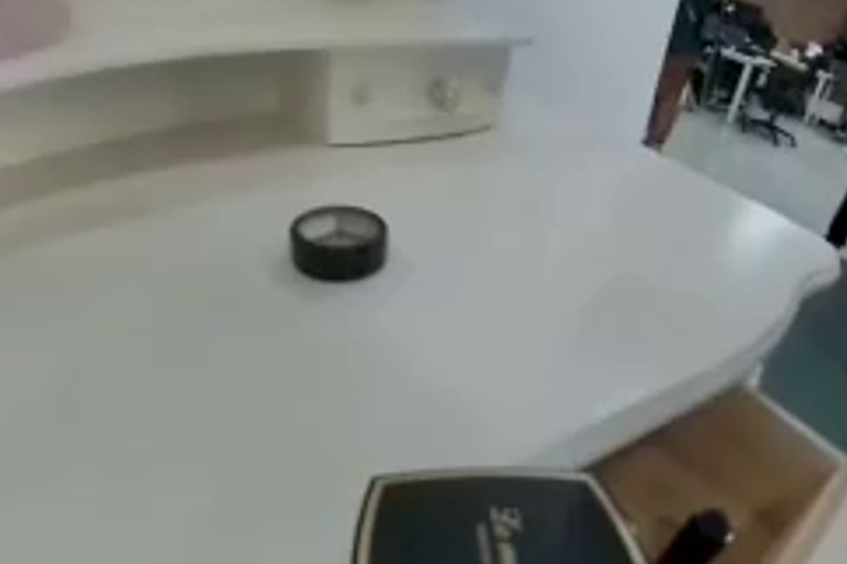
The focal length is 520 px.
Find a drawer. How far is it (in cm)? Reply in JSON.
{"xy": [376, 92], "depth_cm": 37.1}
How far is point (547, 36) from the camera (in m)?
0.629
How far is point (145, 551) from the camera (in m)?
0.138
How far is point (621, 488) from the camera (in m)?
0.353
